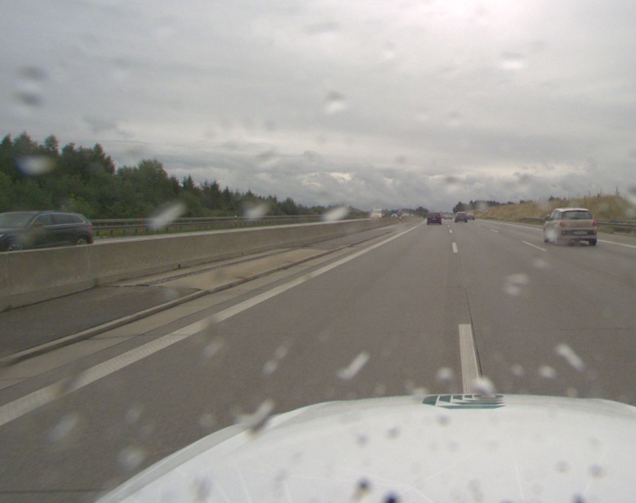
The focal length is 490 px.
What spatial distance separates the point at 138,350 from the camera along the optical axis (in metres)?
6.53

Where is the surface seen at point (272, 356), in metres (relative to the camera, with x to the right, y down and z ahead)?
(-0.39, 1.11, 5.81)

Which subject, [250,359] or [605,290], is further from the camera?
[605,290]

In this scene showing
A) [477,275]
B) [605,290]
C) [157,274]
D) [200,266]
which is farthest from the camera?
[200,266]

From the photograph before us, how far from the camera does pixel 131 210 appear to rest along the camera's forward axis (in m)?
76.4

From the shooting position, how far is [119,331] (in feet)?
25.9

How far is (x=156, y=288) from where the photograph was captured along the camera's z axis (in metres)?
10.9

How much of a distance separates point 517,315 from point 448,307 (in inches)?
50.4

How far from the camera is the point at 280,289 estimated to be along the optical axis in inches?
421

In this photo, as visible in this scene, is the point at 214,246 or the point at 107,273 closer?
the point at 107,273

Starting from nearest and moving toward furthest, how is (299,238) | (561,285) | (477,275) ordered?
(561,285) < (477,275) < (299,238)

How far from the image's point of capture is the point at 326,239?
28486 millimetres

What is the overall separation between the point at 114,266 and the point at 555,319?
9140mm

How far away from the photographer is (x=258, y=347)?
6.29 metres

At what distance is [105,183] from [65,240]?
61.2 metres

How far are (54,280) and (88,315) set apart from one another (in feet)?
6.67

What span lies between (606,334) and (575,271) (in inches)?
250

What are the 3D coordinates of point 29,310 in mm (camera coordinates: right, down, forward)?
(-4285, 849, 9511)

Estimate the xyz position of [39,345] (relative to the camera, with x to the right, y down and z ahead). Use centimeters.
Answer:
(-311, 106, 719)

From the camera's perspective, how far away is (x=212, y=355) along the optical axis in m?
6.02

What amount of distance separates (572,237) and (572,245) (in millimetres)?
2343

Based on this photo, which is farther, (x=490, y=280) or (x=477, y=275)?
(x=477, y=275)

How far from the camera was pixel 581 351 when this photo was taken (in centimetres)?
492
